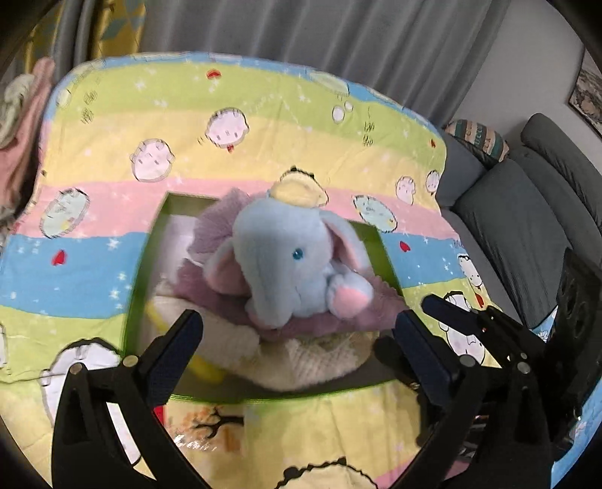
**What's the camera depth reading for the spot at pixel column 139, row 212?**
The spot at pixel column 139, row 212 sits about 0.269 m away.

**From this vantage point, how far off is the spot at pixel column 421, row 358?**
Estimated at 0.078 m.

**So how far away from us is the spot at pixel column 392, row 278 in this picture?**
I'd say 0.257 m.

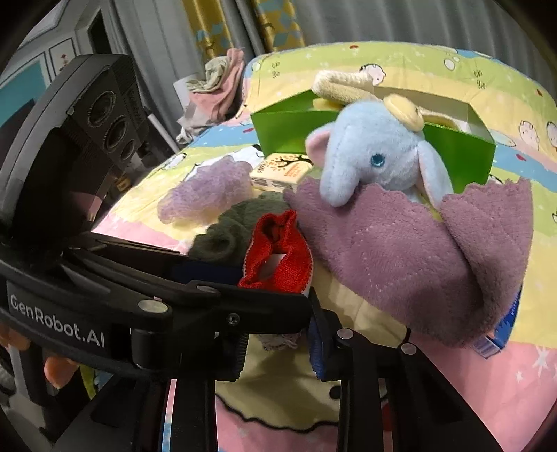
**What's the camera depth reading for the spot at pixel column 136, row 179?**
The spot at pixel column 136, row 179 sits about 1.936 m away.

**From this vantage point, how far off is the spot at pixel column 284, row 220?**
Estimated at 0.114 m.

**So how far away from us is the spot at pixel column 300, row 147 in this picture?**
I'd say 0.229 m.

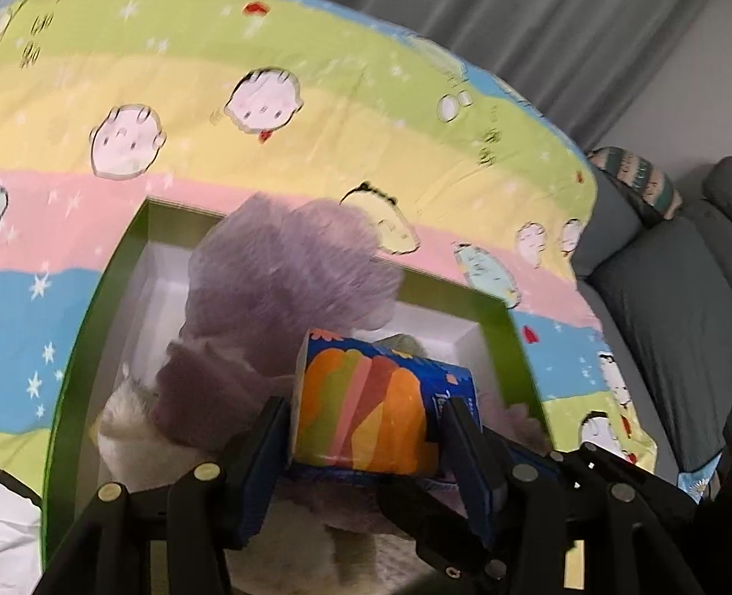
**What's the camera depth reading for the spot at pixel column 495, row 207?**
The spot at pixel column 495, row 207 sits about 0.467 m away.

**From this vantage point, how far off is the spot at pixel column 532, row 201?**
Estimated at 0.483 m.

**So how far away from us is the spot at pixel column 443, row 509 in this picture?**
I'd say 0.090 m.

